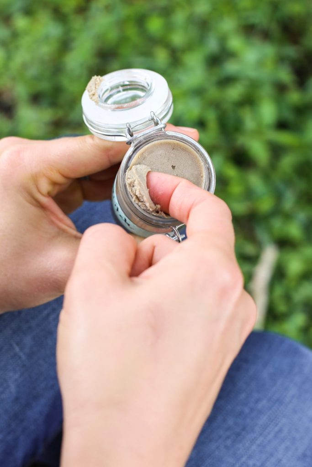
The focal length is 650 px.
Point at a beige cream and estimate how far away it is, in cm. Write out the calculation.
Location: (163, 163)
Endpoints: (128, 189), (195, 151)
Size in the image = sqrt((195 - 128)^2 + (189 - 151)^2) = 77 px
Actual size: about 4.1 cm
Depth = focal length * actual size / size in the image = 650 * 4.1 / 77 = 34.6 cm
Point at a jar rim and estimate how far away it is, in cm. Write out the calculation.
Location: (130, 156)
Endpoints: (135, 215), (192, 138)
Size in the image = sqrt((192 - 135)^2 + (215 - 138)^2) = 96 px
Actual size: about 5.1 cm
Depth = focal length * actual size / size in the image = 650 * 5.1 / 96 = 34.5 cm
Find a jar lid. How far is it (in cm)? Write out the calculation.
Location: (126, 102)
Endpoints: (83, 116), (169, 90)
Size in the image = sqrt((169 - 83)^2 + (116 - 90)^2) = 90 px
Actual size: about 5.0 cm
Depth = focal length * actual size / size in the image = 650 * 5.0 / 90 = 36.1 cm
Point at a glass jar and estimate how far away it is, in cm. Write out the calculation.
Location: (140, 129)
Endpoints: (121, 70), (173, 238)
Size in the image = sqrt((173 - 121)^2 + (238 - 70)^2) = 176 px
Actual size: about 9.6 cm
Depth = focal length * actual size / size in the image = 650 * 9.6 / 176 = 35.5 cm
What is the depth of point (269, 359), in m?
0.422
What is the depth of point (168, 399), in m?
0.275
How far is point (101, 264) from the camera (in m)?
0.289
